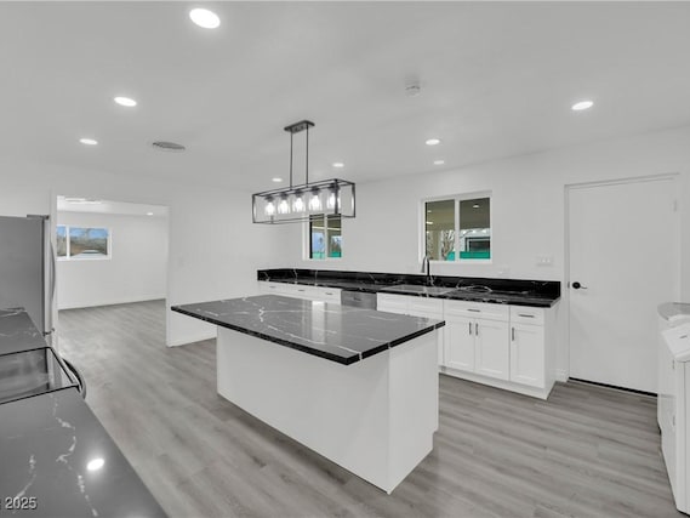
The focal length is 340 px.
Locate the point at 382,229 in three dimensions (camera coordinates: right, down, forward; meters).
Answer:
(0.56, -0.43, 5.02)

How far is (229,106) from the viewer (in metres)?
2.53

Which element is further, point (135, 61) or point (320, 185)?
point (320, 185)

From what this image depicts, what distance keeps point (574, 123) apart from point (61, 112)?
13.2 feet

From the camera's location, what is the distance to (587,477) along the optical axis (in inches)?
80.4

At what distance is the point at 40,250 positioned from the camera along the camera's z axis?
3.09 meters

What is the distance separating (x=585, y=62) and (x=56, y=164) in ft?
17.1

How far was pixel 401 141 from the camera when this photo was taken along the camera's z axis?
328cm

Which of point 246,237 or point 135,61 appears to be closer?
point 135,61

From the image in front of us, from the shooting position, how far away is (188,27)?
165 centimetres

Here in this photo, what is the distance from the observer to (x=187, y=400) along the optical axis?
3.21 m

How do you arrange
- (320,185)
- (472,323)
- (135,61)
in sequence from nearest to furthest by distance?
(135,61), (320,185), (472,323)

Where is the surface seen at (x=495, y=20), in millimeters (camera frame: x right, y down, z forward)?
(699, -1106, 1570)

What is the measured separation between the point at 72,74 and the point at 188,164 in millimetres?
2079

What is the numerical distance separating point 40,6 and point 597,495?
3680 millimetres

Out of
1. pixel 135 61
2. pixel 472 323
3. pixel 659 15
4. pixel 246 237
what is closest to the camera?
pixel 659 15

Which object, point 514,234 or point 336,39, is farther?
point 514,234

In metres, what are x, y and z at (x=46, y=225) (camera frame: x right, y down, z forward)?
(-2.62, -0.30, 3.13)

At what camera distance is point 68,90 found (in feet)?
7.51

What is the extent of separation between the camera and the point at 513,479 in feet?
6.69

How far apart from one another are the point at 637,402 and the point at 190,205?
5.88m

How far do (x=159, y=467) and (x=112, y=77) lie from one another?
95.8 inches

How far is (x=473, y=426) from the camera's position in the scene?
268 cm
